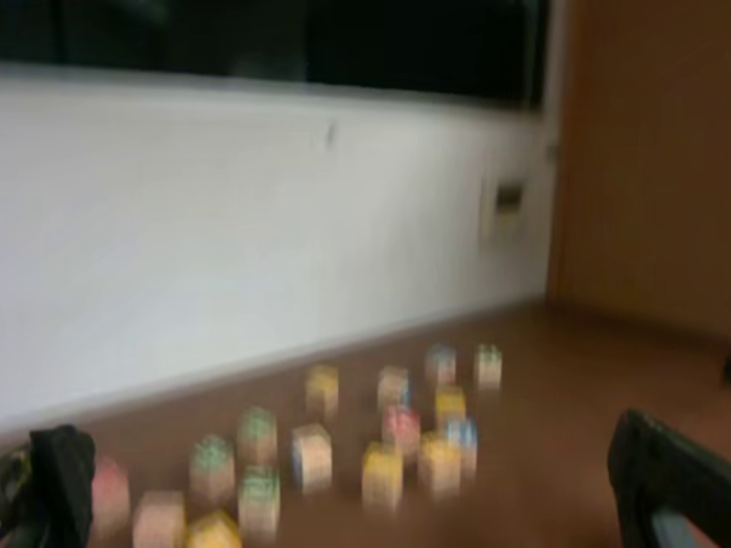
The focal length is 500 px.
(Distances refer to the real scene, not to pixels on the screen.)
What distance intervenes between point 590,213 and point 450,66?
42.7 centimetres

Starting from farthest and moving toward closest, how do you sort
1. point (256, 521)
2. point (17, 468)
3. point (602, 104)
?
1. point (602, 104)
2. point (256, 521)
3. point (17, 468)

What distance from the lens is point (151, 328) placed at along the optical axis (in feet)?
2.038

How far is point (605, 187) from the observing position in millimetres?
1033

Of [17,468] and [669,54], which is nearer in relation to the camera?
[17,468]

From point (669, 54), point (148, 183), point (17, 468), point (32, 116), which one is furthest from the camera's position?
point (669, 54)

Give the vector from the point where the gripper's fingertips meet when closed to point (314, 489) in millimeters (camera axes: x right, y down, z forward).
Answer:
(-41, 167, 362)

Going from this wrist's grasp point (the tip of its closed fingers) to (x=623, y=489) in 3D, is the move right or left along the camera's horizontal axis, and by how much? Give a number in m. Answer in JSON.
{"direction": "right", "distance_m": 0.051}

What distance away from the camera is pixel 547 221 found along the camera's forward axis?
3.655 feet

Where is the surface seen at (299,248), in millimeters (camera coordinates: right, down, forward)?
(-100, -37, 735)

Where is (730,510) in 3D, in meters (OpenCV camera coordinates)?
(0.046, 0.030, 0.064)

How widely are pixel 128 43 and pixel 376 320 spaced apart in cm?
55.1

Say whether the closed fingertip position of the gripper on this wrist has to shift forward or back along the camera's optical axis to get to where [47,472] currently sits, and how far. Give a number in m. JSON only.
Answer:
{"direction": "back", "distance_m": 0.019}

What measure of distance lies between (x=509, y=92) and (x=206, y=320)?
2.552 feet

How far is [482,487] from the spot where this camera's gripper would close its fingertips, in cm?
42.1

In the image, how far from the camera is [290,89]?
70.5cm

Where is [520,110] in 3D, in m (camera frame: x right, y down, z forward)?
(0.308, -0.328, 1.009)

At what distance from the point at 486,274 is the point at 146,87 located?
71.2 cm

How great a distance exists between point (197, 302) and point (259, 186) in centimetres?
17.9

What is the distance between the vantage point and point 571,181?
1.085 metres

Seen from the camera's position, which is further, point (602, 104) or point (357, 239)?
point (602, 104)

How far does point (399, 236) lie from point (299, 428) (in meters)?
0.407

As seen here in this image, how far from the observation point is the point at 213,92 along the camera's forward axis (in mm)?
614

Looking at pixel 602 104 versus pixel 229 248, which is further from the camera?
pixel 602 104

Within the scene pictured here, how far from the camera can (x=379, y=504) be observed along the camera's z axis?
0.439 metres

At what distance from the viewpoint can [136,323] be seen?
0.609 metres

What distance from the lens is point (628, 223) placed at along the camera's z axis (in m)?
1.004
